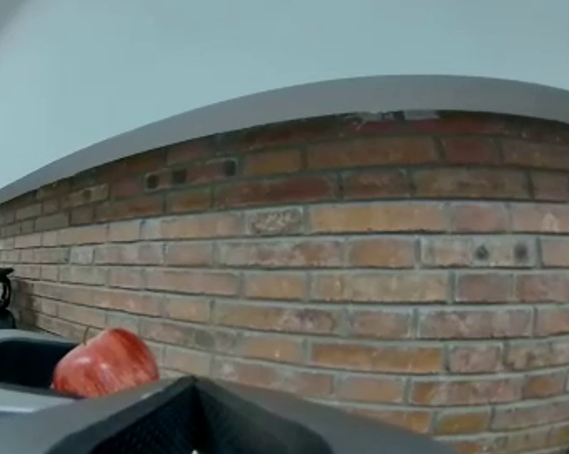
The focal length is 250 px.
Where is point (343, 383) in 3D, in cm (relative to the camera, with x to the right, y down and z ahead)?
(11.1, 25.6, 38.6)

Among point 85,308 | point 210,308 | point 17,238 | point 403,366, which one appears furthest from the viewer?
point 17,238

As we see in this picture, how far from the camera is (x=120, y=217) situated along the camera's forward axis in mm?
510

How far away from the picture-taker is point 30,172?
426mm

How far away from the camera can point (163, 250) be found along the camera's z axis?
0.478 meters

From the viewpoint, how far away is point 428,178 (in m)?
0.413

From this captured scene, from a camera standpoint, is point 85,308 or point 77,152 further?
point 85,308

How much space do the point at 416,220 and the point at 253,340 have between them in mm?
339

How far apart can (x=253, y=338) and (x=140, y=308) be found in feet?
0.872

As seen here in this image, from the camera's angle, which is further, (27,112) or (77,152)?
(27,112)

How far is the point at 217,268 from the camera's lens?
45.4 cm

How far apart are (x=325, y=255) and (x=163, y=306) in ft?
1.105

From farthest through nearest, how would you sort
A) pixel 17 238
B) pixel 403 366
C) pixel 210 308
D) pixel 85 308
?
pixel 17 238 → pixel 85 308 → pixel 210 308 → pixel 403 366

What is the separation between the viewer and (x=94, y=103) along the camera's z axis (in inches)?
15.69

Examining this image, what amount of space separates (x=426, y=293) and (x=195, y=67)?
0.509 metres

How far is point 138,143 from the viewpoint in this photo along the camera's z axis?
42.7cm

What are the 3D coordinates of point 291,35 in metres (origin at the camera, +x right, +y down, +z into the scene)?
(0.025, -0.279, 0.338)

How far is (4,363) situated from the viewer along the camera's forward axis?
0.099 m

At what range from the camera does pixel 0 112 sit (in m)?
0.523

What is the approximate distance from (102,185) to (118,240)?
0.541 feet

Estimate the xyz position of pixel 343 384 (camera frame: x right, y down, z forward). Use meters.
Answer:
(0.112, 0.259, 0.385)

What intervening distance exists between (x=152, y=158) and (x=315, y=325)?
48.5cm
